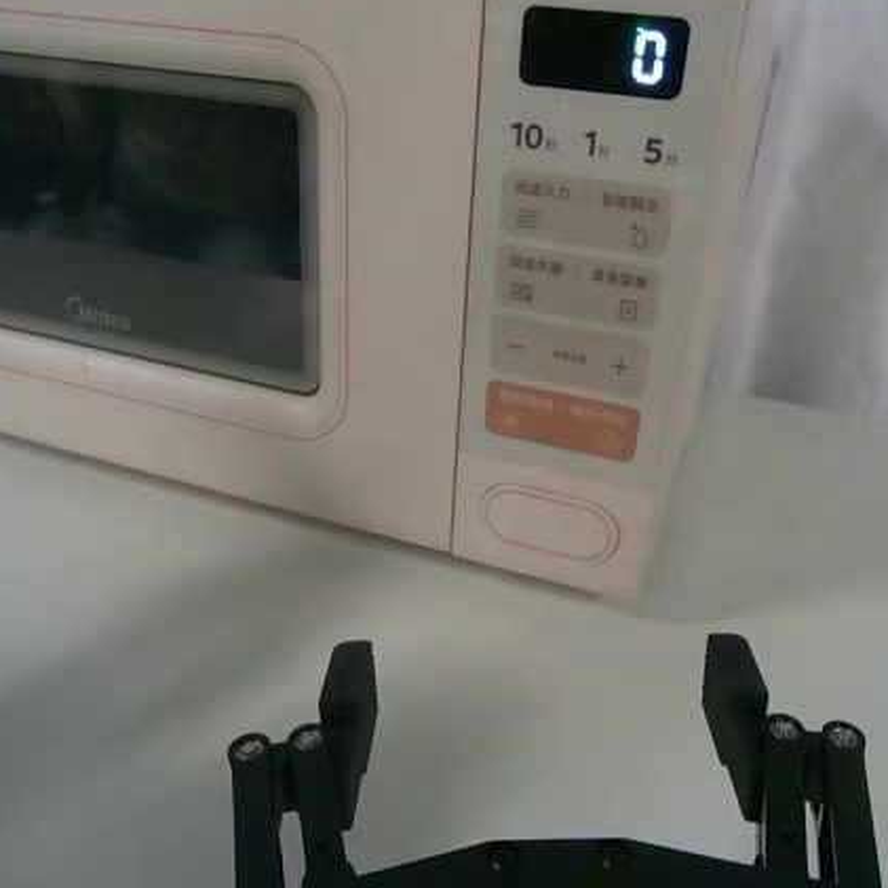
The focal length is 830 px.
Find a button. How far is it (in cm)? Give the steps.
Position in the image: (555, 524)
Edge pixels: (481, 506), (616, 538)
Size in the image = sqrt((616 - 481)^2 + (538 - 506)^2) = 139 px
Real size ≈ 5.6 cm
Distance from the camera = focal length * real size / size in the image = 830 * 5.6 / 139 = 33.4 cm
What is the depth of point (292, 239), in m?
0.33
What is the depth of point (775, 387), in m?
0.64
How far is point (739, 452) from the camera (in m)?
0.48
